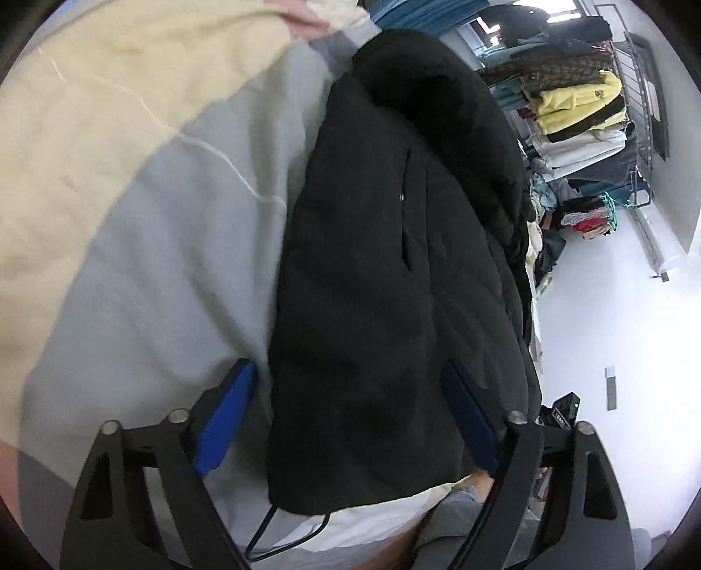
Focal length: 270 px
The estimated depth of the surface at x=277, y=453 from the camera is ninety-eight millimetres.
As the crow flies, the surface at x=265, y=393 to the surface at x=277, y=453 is thirty-three millimetres.
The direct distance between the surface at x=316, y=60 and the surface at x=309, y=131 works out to one hundred fifty-three millimetres.
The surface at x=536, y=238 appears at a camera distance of one thousand seven hundred ninety-nine millimetres.
